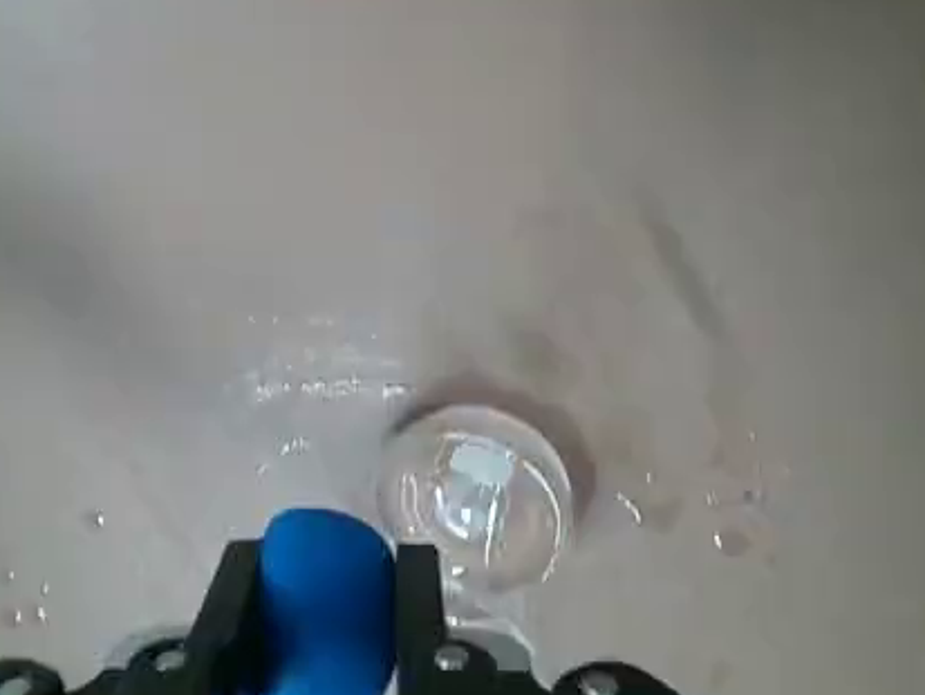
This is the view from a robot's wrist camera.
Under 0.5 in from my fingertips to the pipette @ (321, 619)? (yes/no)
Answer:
No
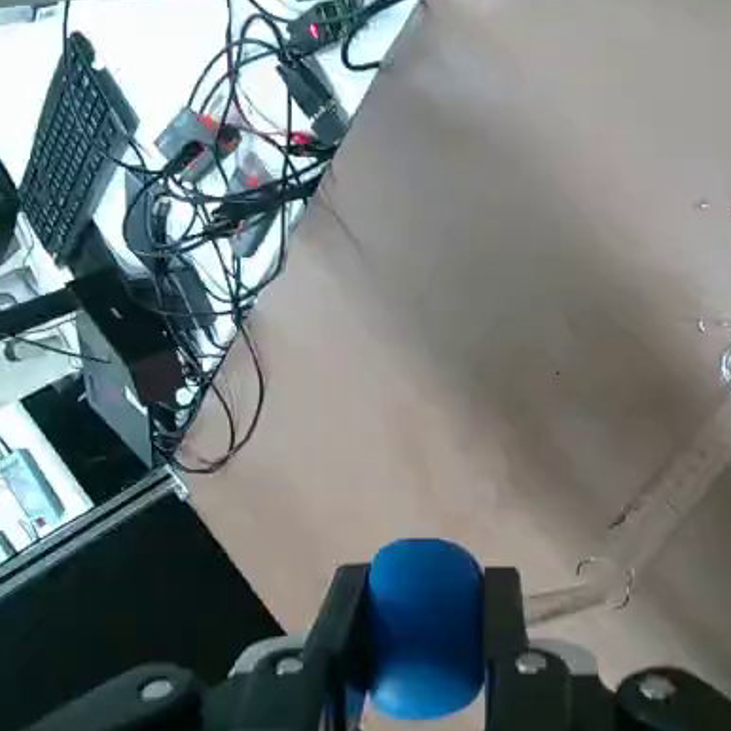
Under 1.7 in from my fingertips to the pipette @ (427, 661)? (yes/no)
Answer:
Yes
